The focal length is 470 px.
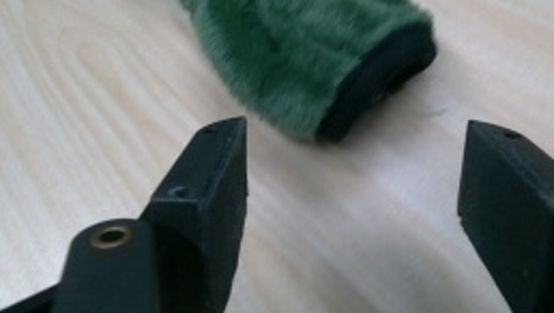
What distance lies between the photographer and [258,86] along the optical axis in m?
0.144

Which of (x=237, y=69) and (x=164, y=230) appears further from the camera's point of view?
(x=237, y=69)

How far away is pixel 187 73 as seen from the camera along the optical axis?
172 millimetres

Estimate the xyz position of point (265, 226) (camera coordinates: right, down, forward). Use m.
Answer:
(-0.003, 0.020, 0.138)

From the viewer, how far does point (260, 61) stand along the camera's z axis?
0.146m

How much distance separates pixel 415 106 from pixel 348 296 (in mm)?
64

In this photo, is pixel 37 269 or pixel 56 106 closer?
pixel 37 269

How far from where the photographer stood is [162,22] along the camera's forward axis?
189 mm

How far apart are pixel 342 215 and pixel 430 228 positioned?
0.97 inches

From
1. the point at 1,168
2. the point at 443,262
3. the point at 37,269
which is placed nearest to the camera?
the point at 443,262

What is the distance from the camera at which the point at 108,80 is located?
0.178 metres

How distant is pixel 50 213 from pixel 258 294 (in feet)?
0.241

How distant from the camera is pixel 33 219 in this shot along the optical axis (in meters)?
0.154

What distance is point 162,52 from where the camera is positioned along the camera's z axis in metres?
0.180

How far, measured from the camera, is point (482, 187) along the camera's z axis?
87 millimetres

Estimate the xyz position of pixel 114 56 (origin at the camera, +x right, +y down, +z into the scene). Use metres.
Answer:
(-0.063, -0.039, 0.184)

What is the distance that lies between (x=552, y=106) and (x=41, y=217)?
16.4 cm

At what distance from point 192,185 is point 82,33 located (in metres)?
0.148

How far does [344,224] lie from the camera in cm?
13.4

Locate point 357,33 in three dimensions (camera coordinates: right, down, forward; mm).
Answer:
(25, -38, 139)

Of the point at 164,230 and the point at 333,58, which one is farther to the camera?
the point at 333,58

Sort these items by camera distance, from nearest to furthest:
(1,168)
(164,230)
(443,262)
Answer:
(164,230)
(443,262)
(1,168)

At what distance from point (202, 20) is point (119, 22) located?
0.055 metres
